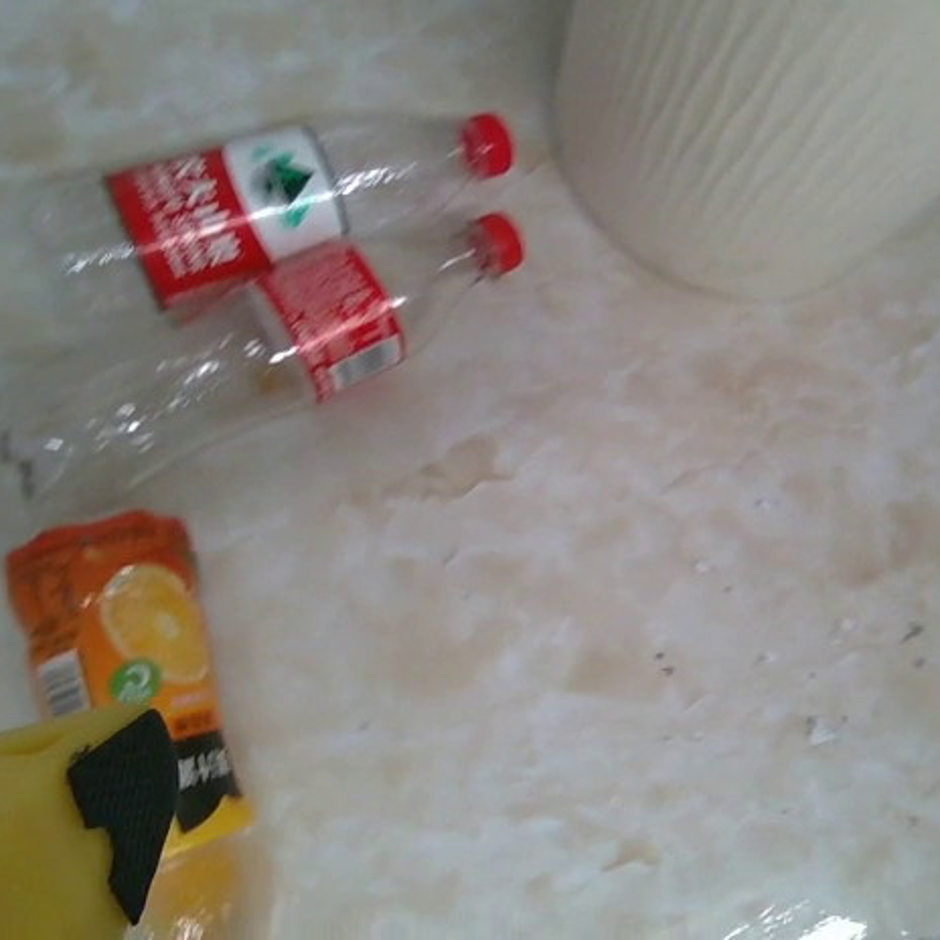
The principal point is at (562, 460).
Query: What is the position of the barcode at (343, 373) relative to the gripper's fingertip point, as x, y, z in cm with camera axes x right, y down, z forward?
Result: (-9.6, -7.2, 25.5)
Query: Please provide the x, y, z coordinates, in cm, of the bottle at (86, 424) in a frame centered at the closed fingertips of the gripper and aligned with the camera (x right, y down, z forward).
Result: (-20.6, -5.0, 24.7)
